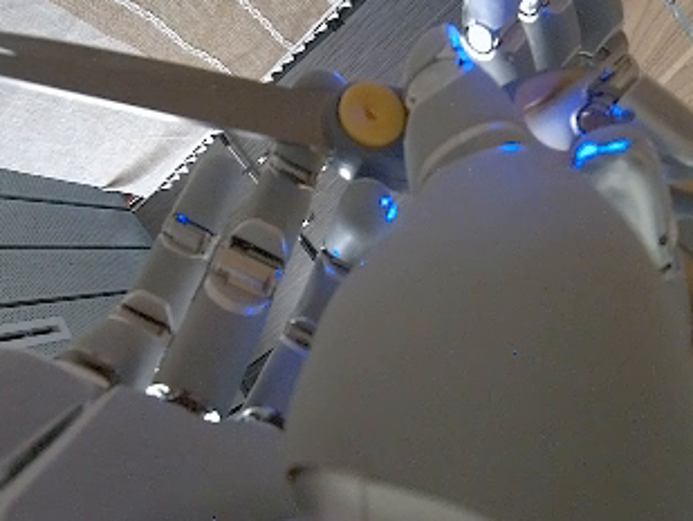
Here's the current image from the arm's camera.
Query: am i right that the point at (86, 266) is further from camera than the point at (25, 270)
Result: yes
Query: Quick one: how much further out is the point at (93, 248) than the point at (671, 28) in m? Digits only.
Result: 1.42
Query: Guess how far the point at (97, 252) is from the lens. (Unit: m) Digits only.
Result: 1.98
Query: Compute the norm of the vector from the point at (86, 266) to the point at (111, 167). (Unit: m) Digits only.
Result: 1.07
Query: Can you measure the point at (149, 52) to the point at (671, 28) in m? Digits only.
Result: 0.70
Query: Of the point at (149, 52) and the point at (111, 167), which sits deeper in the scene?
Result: point at (111, 167)
